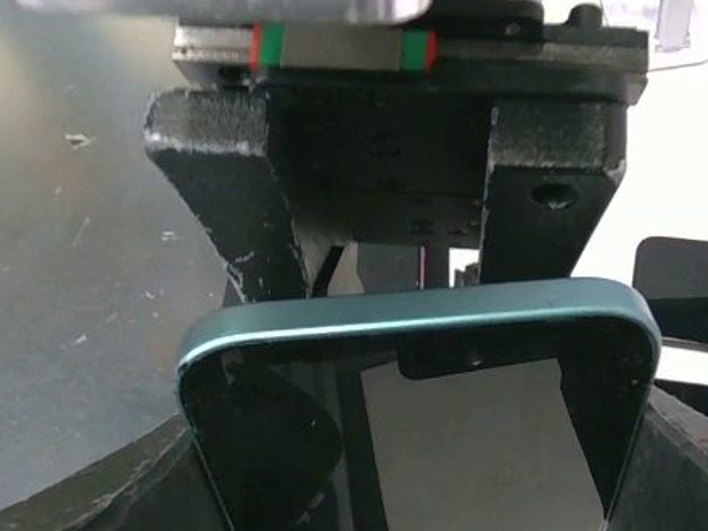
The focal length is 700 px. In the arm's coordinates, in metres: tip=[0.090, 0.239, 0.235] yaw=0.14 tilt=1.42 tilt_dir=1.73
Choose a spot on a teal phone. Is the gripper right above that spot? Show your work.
Teal phone: at (425, 467)
Going straight down, the gripper lands at: (426, 378)
Gap right in the picture ≈ 0.003 m
Gap up in the picture ≈ -0.027 m
Picture right, in the arm's axes = (cos(yaw), sin(yaw)) = (cos(0.14), sin(0.14)) = (0.990, 0.140)
Picture up, in the arm's axes = (-sin(yaw), cos(yaw)) = (-0.140, 0.990)
Move = gap right × picture right + gap up × picture up = 0.003 × (0.990, 0.140) + (-0.027) × (-0.140, 0.990) = (0.007, -0.026) m
Target = tip + move = (0.090, 0.239) + (0.007, -0.026) = (0.097, 0.213) m
Length of the move = √(0.007² + (-0.026)²) = 0.027 m
Lined up (within 0.02 m)? 0.027 ≥ 0.02, so no
